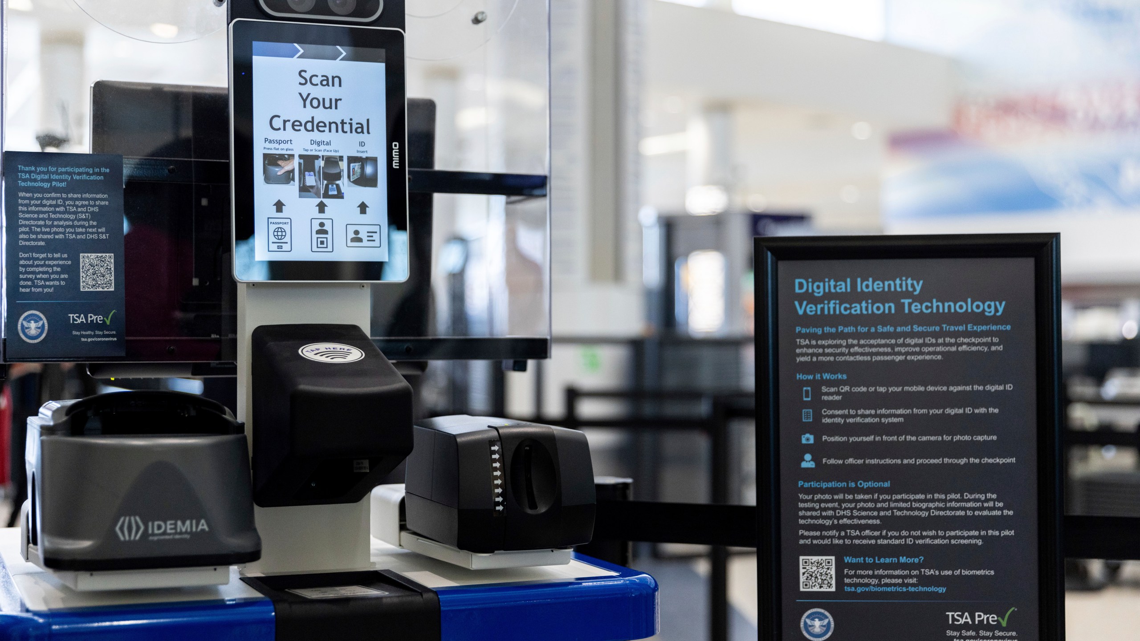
* **deeper of the blurred monitor screen and the gray scanner housing at <139, 483>:** blurred monitor screen
* **the white kiosk stand post z distance from camera (metres):** 1.76
* **the white kiosk stand post at <301, 522> / the blurred monitor screen at <171, 216> distance (metres):** 0.36
* **d(the point at <801, 348>, the gray scanner housing at <139, 483>) (metres):** 0.76
* **the point at <931, 312> camera distance (metres):** 1.93
* **the point at <385, 151> distance from lens (metres):** 1.77
* **estimated 3D distance, the point at <55, 238> to the point at <931, 312> (metres):** 0.95
